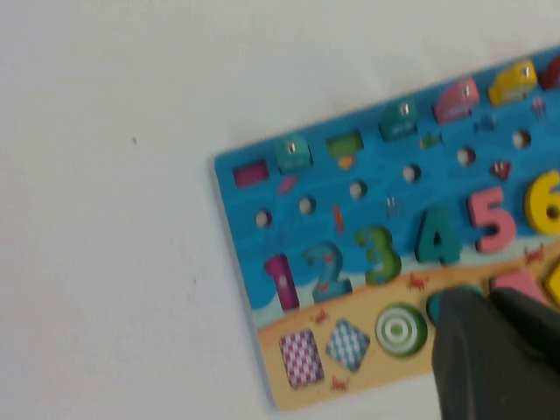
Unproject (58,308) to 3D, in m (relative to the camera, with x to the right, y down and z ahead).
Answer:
(-0.149, 0.063, 0.368)

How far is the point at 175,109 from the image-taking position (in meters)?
0.372

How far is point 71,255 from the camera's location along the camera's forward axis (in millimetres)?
369

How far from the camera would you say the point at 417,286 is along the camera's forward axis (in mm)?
347

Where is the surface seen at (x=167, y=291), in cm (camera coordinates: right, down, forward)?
(-7.4, 5.2, 36.5)

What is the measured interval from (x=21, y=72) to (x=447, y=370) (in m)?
0.367

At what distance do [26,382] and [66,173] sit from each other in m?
0.146

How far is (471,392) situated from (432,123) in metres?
0.308

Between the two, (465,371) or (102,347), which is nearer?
(465,371)

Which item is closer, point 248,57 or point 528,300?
point 528,300

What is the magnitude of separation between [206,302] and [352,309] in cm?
9.9

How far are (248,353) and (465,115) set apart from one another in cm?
21.4

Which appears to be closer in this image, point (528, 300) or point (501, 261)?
point (528, 300)

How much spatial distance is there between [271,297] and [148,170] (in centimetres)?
12.4

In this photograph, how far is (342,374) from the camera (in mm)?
344

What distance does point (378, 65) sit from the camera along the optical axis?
1.193 feet

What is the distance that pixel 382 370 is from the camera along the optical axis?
1.126 ft

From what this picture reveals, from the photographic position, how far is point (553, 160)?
34.9 centimetres

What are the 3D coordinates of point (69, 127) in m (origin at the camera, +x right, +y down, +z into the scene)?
(-0.143, -0.063, 0.373)

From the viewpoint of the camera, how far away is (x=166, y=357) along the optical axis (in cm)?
36.2

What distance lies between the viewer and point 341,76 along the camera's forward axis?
364mm
